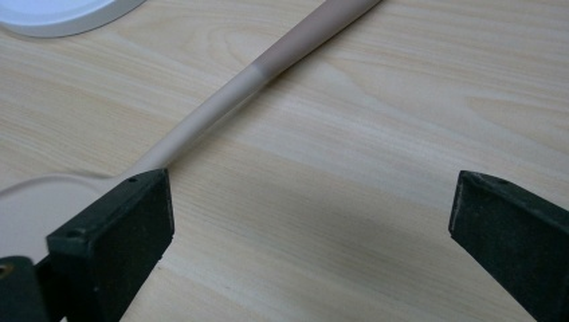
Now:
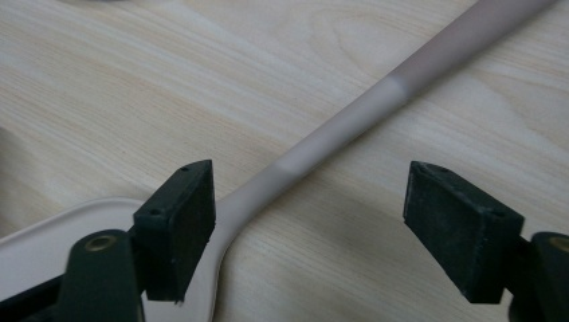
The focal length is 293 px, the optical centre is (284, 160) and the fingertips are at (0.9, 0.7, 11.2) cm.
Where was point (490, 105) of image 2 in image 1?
[337, 80]
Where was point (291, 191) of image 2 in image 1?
[194, 158]
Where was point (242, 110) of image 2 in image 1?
[157, 105]
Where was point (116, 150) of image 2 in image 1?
[59, 145]
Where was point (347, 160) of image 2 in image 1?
[237, 132]
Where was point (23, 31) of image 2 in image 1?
out of view
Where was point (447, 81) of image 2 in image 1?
[306, 66]
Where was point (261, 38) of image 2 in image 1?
[173, 52]
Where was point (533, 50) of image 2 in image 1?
[365, 40]
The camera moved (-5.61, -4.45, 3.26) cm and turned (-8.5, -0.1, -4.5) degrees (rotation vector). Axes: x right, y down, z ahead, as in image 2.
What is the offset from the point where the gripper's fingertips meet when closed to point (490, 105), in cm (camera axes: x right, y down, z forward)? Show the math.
Same point in image 1: (337, 80)
Lens distortion: small
With the camera's turn undone = (337, 80) rotated by (8.5, 0.1, 4.5) degrees = (349, 36)
Disparity in x = 349 − 490 = -141 px
Pixels from centre = 349 − 284 = 65 px
Depth = (focal length × move right − pixels from centre × move ahead) ÷ disparity = (293 × (-5.61) − 65 × 3.26) ÷ (-141) = (-1643.73 − 211.9) ÷ (-141) = -1855.63 ÷ (-141) = 13.2 cm
Right of the camera = (x − centre x) × depth ÷ focal length = (490 − 284) × 13.2 ÷ 293 = 9.3 cm
Down from the camera = (y − centre y) × depth ÷ focal length = (105 − 160) × 13.2 ÷ 293 = -2.5 cm
Offset = (right, down, depth) − fingertips = (9.3, -2.5, 13.2) − (0.9, 0.7, 11.2) = (8.4, -3.2, 2.0) cm
Would the fingertips close on that exact spot? no
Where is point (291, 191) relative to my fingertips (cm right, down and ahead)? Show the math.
Same point in image 1: (194, 158)
Lens distortion: small
With the camera's turn undone = (194, 158) rotated by (8.5, 0.1, 4.5) degrees = (195, 107)
Disparity in x = 195 − 291 = -96 px
Pixels from centre = 195 − 284 = -89 px
Depth = (focal length × move right − pixels from centre × move ahead) ÷ disparity = (293 × (-5.61) − (-89) × 3.26) ÷ (-96) = (-1643.73 − (-290.14)) ÷ (-96) = -1353.59 ÷ (-96) = 14.1 cm
Right of the camera = (x − centre x) × depth ÷ focal length = (291 − 284) × 14.1 ÷ 293 = 0.3 cm
Down from the camera = (y − centre y) × depth ÷ focal length = (191 − 160) × 14.1 ÷ 293 = 1.5 cm
Offset = (right, down, depth) − fingertips = (0.3, 1.5, 14.1) − (0.9, 0.7, 11.2) = (-0.6, 0.8, 2.9) cm
Would the fingertips close on that exact spot? no
